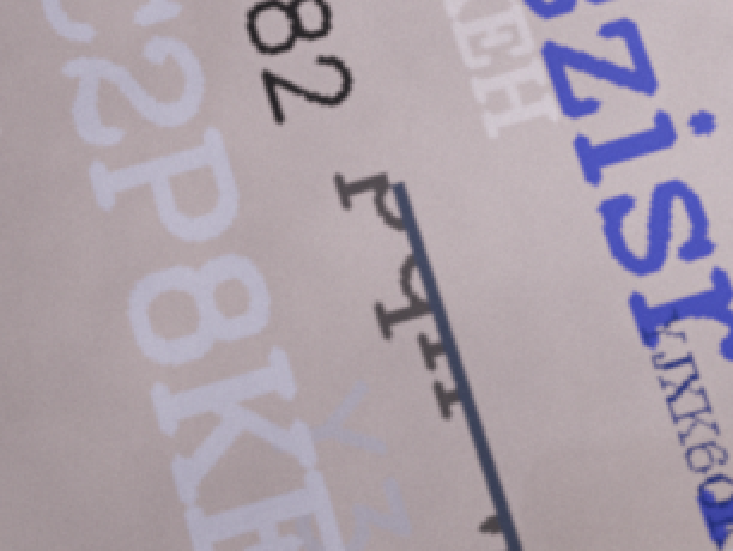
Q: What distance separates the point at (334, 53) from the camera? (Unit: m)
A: It's 0.24m away.
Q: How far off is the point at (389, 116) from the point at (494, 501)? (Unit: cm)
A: ~8cm
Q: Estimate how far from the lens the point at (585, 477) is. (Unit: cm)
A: Somewhere near 22cm.
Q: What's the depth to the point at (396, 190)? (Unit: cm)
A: Approximately 23cm.
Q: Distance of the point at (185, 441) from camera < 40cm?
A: Yes
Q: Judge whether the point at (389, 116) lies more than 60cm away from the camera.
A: No
